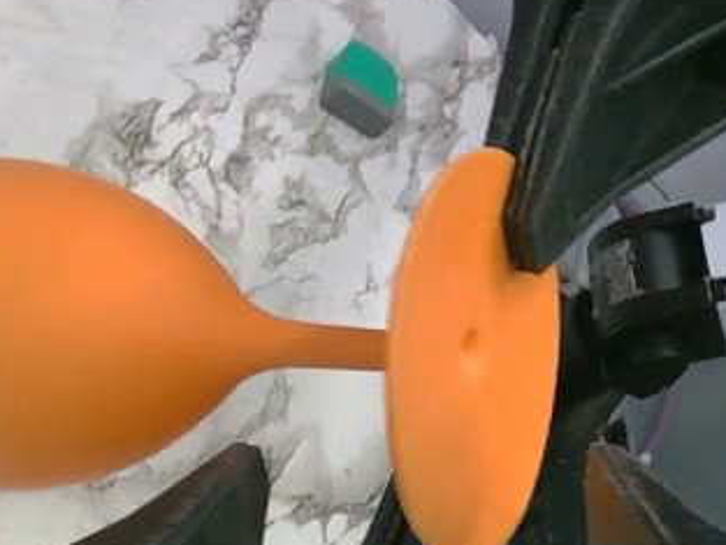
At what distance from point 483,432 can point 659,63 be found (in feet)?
0.27

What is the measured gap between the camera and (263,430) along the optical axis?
436 millimetres

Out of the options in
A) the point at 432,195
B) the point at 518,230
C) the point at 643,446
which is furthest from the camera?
the point at 643,446

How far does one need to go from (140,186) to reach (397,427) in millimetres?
343

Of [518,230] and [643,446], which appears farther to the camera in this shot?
[643,446]

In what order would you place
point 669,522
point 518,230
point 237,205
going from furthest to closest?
1. point 237,205
2. point 518,230
3. point 669,522

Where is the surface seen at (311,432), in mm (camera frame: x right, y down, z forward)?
(-25, 80, 453)

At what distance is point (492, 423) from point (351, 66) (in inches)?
16.96

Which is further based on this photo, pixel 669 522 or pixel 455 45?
pixel 455 45

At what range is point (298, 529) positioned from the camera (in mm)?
423

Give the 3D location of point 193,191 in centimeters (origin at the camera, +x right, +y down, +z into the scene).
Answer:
(-8.4, -4.0, 47.4)

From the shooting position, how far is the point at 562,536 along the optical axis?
52.9 cm

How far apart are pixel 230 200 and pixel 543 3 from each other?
1.085ft

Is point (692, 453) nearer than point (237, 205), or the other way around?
point (237, 205)

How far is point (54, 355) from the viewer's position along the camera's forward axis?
167mm

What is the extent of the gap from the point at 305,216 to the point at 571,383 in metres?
0.18

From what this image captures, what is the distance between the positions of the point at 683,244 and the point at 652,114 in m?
0.29

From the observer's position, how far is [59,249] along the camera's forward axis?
6.88 inches

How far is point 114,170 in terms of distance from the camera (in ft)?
1.48

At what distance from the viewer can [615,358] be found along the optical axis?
0.48 m

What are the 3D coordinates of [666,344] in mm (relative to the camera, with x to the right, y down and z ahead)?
(159, 37, 461)

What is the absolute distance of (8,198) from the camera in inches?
7.22

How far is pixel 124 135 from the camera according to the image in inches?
18.22
